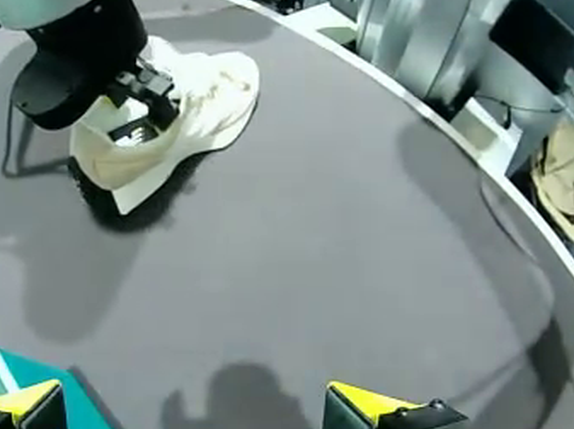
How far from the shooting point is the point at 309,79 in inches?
21.96

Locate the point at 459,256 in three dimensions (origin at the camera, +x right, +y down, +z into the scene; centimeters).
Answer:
(22.8, 4.7, 43.3)

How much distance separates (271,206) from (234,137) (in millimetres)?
113

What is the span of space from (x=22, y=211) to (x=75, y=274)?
0.406ft

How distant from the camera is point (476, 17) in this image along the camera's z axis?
0.669 m

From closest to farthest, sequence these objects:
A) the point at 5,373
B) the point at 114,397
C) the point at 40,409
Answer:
the point at 40,409 → the point at 5,373 → the point at 114,397

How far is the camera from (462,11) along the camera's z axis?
66.5 cm

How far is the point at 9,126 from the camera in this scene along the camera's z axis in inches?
16.70

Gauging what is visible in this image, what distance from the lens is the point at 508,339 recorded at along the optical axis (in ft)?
1.269

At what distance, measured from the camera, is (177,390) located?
0.970 ft

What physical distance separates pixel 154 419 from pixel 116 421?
3.7 centimetres

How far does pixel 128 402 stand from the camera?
0.279 meters

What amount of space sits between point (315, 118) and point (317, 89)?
7.0 centimetres

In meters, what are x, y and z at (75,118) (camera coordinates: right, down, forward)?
(-0.155, -0.079, 0.234)

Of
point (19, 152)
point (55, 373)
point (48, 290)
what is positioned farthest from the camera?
point (19, 152)

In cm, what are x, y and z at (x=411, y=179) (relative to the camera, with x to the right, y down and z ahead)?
(17.4, -5.1, 48.2)

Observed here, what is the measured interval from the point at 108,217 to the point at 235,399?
245 mm

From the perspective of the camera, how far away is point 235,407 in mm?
298

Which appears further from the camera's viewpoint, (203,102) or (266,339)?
(203,102)

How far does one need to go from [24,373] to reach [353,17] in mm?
1349

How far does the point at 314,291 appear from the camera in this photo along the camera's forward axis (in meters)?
0.372

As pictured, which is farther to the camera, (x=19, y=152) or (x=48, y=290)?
(x=19, y=152)

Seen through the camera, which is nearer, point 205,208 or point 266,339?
point 266,339
